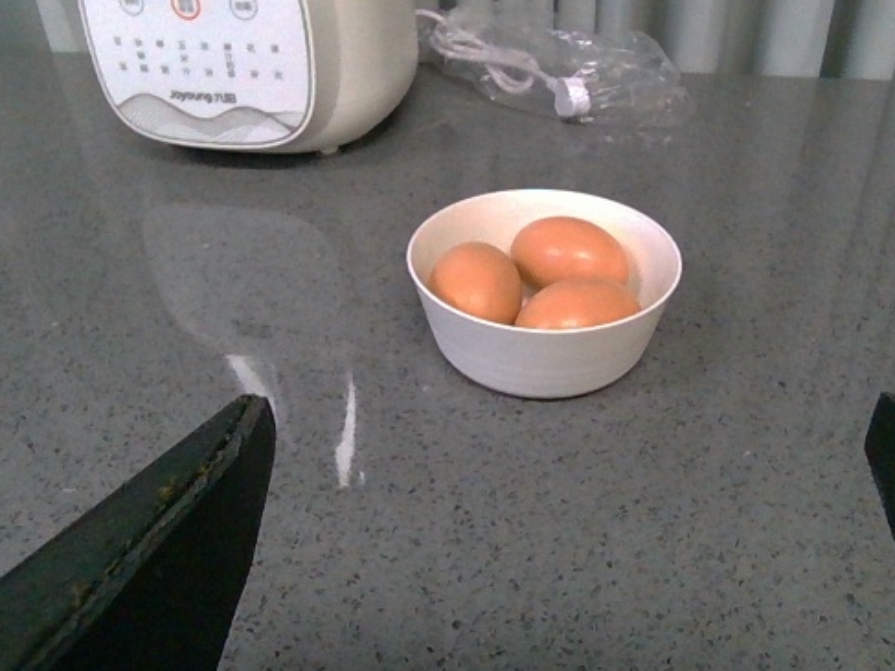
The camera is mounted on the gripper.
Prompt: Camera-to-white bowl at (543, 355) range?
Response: 28.3 centimetres.

